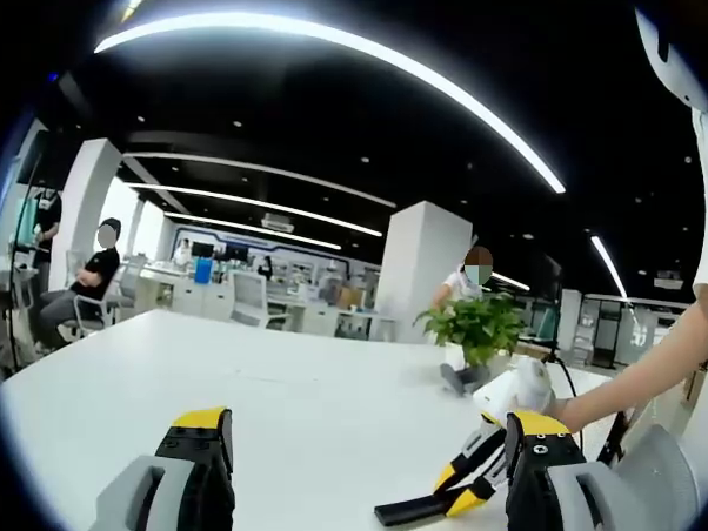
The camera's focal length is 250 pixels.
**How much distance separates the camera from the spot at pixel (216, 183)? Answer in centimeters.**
Approximately 391.0cm.

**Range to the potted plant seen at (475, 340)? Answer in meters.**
I'd say 0.701m.

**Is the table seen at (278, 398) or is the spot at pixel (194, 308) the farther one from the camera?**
The more distant is the spot at pixel (194, 308).

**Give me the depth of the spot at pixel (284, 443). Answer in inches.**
It's about 11.6in away.

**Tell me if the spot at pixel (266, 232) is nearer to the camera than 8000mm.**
Yep.

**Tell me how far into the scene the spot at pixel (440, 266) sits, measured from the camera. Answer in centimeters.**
Estimated at 329.8cm.

